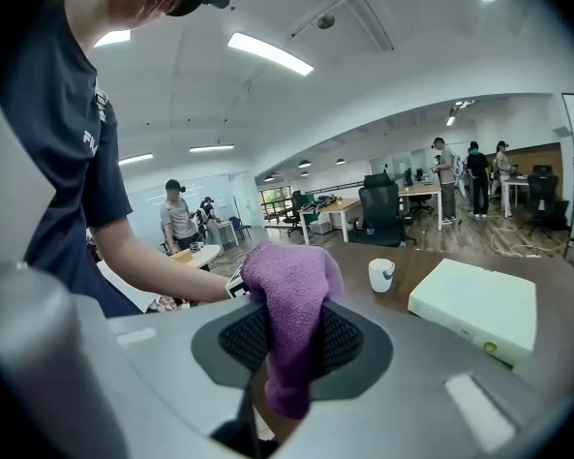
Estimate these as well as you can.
Find the depth of the purple cloth at column 291, row 317. [m] Return JSON.
Answer: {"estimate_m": 0.08}
Find the depth of the point at column 287, row 131. [m] Return JSON.
Answer: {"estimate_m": 3.55}
Find the depth of the point at column 351, row 125. [m] Return JSON.
Answer: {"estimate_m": 2.30}
Find the depth of the point at column 413, row 192. [m] Return JSON.
Answer: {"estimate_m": 1.99}
Find the depth of the point at column 214, row 252. [m] Return JSON.
Answer: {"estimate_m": 1.46}
Find the depth of the point at column 315, row 310. [m] Return JSON.
Answer: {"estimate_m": 0.08}
